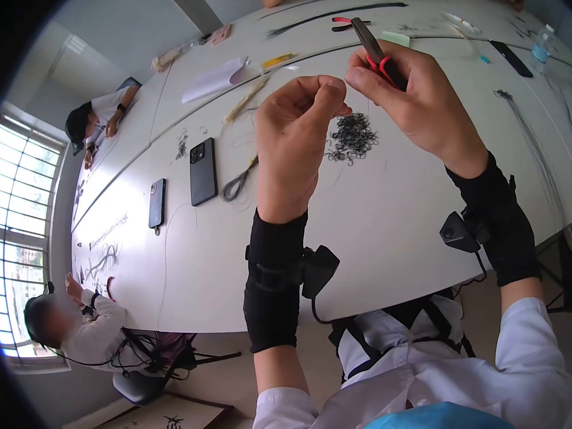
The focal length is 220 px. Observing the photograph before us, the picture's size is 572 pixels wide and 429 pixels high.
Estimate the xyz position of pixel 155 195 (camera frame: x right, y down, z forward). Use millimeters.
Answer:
(-377, -58, 546)

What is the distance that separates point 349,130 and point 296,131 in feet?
0.878

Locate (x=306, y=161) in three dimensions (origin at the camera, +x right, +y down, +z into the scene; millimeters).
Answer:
(15, -41, 165)

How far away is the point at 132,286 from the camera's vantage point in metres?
0.550

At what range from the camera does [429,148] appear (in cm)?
13.5

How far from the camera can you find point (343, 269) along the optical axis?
357 millimetres

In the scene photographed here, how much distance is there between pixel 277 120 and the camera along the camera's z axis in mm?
171

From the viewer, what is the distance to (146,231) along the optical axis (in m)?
0.548

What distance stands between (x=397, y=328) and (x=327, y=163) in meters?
0.383

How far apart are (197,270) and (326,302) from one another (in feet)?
0.945

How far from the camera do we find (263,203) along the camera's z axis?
19.1cm

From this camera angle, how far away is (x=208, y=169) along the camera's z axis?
1.572 ft

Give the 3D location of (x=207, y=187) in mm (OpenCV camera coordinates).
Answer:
(-176, -61, 467)

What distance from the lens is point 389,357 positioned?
0.326 meters

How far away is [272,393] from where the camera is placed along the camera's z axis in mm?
199
